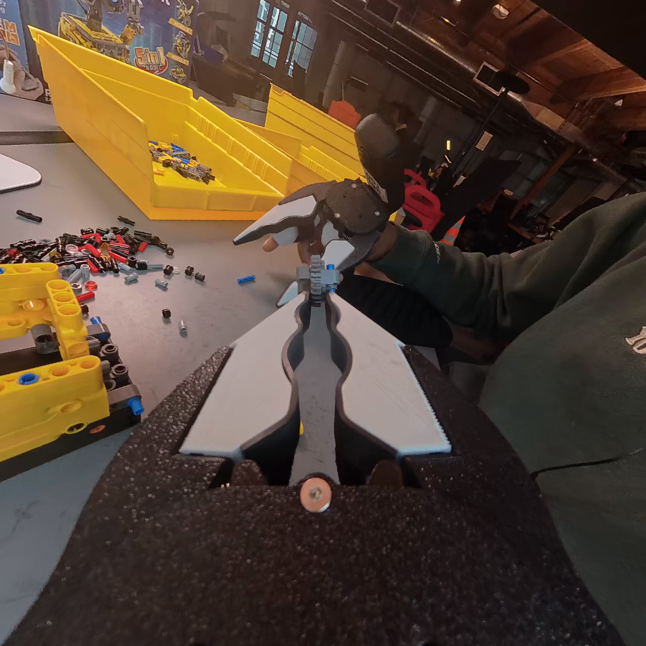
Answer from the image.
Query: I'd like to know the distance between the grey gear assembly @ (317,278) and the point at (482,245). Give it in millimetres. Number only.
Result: 3964
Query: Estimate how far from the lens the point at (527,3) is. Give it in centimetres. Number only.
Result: 353.8
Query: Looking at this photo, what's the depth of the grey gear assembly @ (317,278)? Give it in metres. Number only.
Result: 0.143
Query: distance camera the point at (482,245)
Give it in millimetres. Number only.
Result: 3416
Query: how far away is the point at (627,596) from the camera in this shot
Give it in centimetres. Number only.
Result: 13.9
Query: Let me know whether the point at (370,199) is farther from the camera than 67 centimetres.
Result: no
